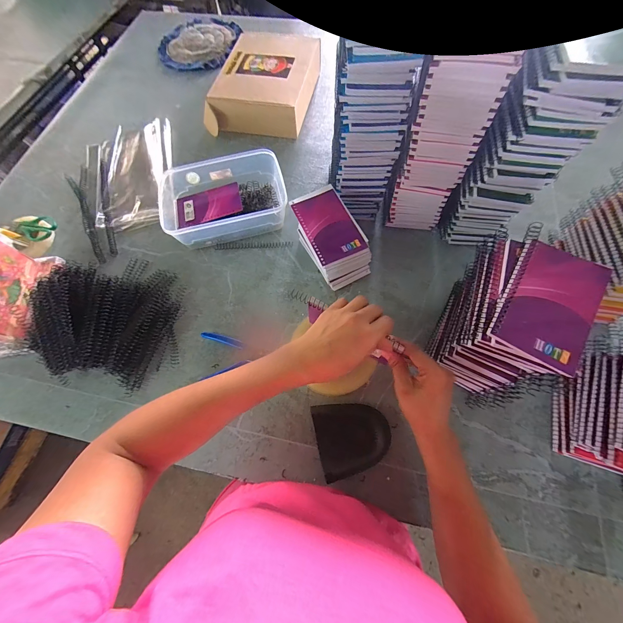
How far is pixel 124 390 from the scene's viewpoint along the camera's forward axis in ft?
1.440

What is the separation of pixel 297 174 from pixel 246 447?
0.560 m

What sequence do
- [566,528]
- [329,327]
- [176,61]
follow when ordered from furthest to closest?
[176,61] → [566,528] → [329,327]

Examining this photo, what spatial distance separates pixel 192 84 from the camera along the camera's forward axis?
30.25 inches

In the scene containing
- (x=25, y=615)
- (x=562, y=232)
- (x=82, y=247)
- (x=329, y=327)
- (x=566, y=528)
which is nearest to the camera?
(x=25, y=615)

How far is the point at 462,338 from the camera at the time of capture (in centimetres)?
34.1

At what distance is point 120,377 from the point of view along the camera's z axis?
44.3 centimetres

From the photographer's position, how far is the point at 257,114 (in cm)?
61.0

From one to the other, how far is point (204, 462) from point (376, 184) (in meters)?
0.534

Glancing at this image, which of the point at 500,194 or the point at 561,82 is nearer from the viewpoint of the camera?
the point at 561,82

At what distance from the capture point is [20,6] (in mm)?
1539

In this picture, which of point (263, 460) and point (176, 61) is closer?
point (263, 460)

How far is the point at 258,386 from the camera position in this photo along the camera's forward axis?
26.2 centimetres

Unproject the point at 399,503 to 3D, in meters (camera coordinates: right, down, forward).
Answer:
(0.122, 0.268, 0.370)

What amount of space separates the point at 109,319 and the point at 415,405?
49.5 cm

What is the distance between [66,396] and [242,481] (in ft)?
1.081

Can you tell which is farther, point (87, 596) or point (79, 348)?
point (79, 348)

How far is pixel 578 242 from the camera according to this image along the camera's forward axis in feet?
1.460

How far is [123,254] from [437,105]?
0.593 meters

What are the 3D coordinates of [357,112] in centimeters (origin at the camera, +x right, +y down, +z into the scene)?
(6.4, -27.6, 37.0)

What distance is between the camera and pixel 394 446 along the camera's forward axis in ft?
1.288

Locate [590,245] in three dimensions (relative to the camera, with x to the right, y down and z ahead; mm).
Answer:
(443, -105, 423)

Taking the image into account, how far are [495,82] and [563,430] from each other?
0.460m
